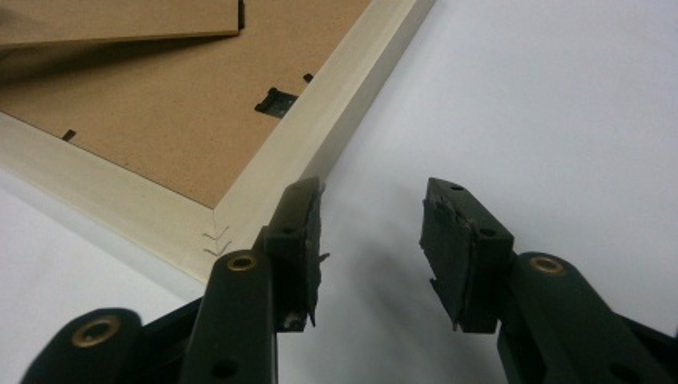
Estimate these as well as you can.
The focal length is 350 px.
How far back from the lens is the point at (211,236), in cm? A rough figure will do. Depth: 10 cm.
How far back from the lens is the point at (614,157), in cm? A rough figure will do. Depth: 13 cm.
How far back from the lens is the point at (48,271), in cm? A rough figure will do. Depth: 14 cm.
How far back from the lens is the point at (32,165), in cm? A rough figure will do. Depth: 17 cm.
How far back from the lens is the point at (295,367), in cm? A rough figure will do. Depth: 11 cm.
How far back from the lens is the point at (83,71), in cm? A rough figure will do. Depth: 21 cm.
